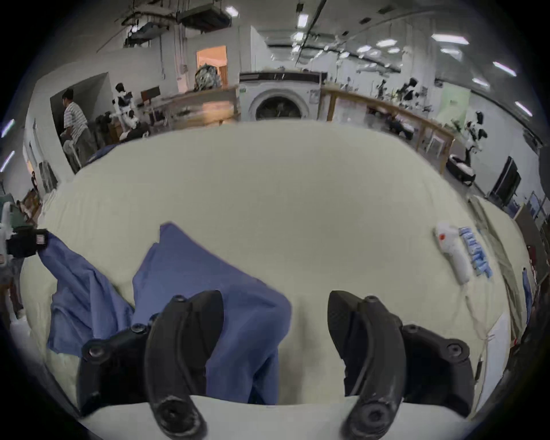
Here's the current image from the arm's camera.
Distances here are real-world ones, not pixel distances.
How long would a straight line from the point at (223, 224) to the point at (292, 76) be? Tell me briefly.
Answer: Best guess: 1158 millimeters.
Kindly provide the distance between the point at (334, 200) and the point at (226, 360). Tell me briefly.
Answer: 271 millimeters or so.
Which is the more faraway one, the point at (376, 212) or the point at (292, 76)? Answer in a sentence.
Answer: The point at (292, 76), it's more distant.
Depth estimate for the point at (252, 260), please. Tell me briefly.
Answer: Approximately 196 millimeters.
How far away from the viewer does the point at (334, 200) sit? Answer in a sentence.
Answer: That's 265 millimeters.
